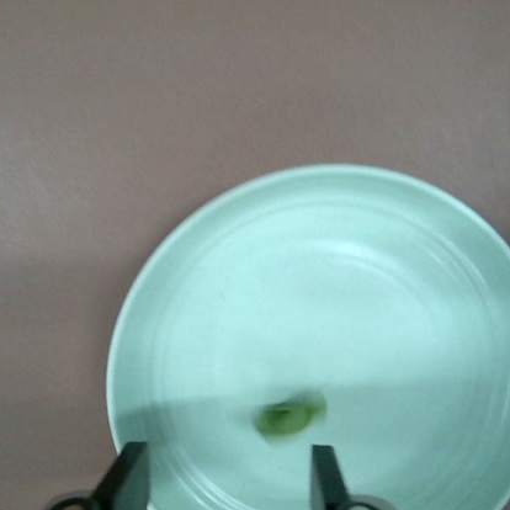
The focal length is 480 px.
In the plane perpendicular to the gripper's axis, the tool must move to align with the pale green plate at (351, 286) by 0.05 m to the right and 0.06 m up.
